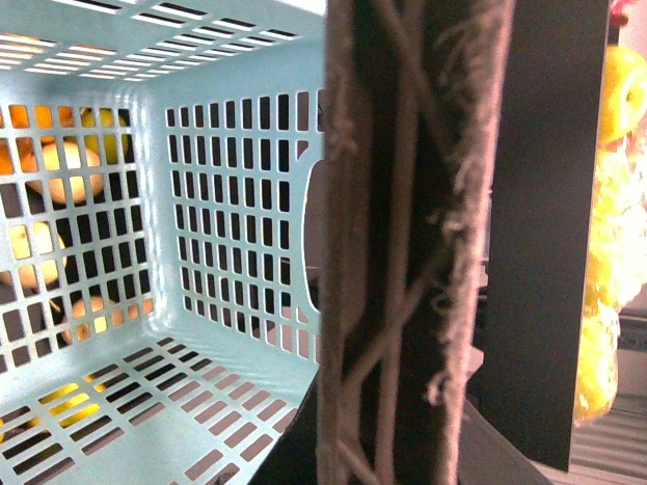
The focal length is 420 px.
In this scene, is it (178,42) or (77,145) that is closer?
(178,42)

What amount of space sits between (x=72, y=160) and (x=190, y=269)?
121 mm

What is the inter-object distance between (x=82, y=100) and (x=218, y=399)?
0.753 ft

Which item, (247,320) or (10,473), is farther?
(247,320)

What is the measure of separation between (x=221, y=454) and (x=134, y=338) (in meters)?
0.145

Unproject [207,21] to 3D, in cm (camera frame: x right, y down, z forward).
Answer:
(-5.0, -9.6, 17.9)

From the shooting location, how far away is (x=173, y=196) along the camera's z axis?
34.1cm

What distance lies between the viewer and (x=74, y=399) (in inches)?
11.42

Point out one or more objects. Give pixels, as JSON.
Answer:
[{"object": "handle", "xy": [546, 220]}]

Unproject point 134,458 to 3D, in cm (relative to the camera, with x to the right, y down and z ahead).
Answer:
(-11.4, 13.0, 24.7)

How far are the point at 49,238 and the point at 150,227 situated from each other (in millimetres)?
76

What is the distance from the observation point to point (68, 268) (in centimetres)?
29.9

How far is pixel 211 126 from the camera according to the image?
30.0 centimetres

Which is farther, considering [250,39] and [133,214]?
[133,214]

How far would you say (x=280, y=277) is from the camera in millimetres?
305

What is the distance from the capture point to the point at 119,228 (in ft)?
1.071

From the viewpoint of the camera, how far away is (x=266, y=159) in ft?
0.946

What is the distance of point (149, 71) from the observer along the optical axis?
269 mm
